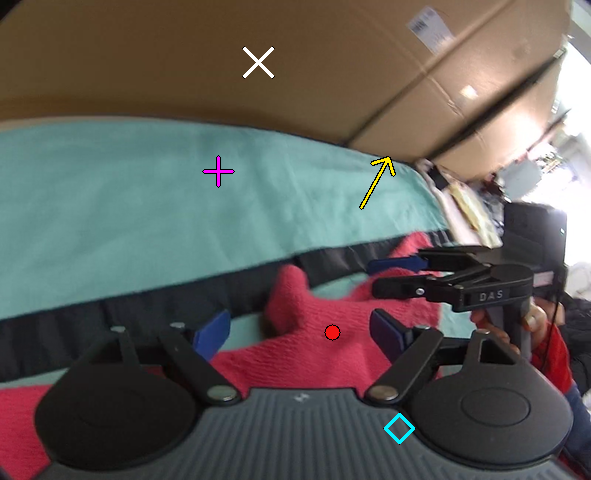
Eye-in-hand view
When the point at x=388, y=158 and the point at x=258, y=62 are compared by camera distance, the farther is the point at x=388, y=158.
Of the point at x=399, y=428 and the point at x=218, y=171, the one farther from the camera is the point at x=218, y=171.
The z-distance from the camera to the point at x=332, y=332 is 183 mm.
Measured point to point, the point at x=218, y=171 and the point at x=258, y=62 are 107 mm apart.
